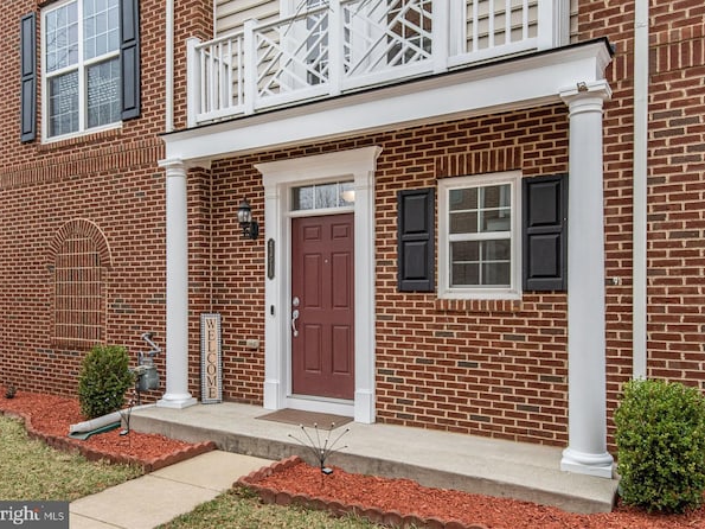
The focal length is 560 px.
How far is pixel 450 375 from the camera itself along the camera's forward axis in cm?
518

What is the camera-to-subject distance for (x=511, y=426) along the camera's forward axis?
192 inches

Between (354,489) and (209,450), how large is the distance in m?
1.80

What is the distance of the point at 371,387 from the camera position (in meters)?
5.57

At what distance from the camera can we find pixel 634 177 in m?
4.33

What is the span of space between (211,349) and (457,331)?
3.01 meters

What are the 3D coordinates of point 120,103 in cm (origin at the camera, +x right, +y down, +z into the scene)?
(-306, -211, 737)

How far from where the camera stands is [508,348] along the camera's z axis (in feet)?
16.0

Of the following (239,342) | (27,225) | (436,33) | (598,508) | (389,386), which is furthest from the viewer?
(27,225)

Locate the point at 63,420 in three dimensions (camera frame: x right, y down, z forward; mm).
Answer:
(-3364, 1814, 6532)

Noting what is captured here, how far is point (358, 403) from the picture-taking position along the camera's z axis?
5.61 m

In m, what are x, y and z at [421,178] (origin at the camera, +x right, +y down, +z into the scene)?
(0.66, -0.83, 5.34)

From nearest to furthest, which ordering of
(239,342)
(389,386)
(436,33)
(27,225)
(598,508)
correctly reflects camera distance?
(598,508) < (436,33) < (389,386) < (239,342) < (27,225)

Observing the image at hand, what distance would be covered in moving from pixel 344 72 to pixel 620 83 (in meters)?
2.39

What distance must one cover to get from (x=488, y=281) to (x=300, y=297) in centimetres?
217

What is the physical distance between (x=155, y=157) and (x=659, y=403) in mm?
5966

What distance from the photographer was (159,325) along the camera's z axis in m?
6.89

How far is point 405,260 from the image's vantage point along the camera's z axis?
5.37 metres

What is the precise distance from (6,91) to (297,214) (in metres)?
5.77

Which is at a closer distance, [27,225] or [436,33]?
[436,33]

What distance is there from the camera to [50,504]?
13.8 ft

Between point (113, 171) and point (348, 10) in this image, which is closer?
point (348, 10)

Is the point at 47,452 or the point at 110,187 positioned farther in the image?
the point at 110,187
